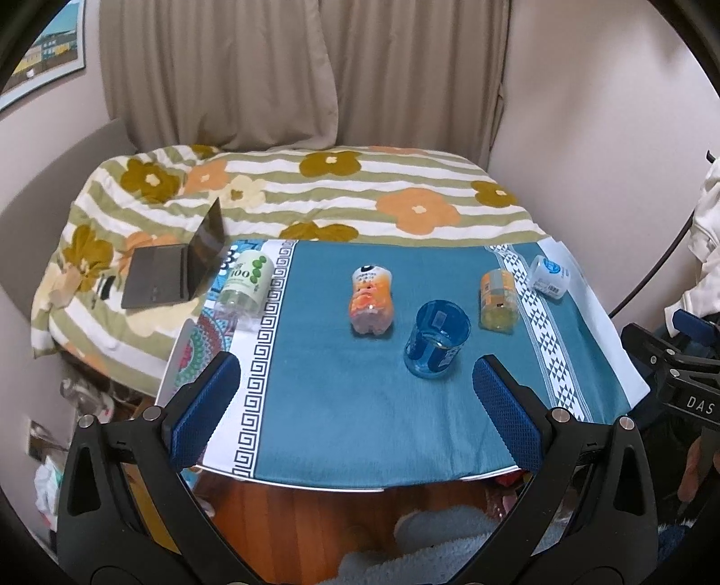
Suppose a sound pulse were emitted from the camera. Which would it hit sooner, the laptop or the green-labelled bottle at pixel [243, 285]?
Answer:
the green-labelled bottle
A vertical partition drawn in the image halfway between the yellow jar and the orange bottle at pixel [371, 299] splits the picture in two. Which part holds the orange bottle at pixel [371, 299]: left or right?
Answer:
left
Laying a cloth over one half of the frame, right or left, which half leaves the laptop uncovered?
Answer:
right
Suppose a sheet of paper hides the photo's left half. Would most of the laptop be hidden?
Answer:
yes
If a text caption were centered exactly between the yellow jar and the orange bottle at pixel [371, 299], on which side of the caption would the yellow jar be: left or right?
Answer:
right
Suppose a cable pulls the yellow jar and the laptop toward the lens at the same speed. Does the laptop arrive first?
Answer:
no
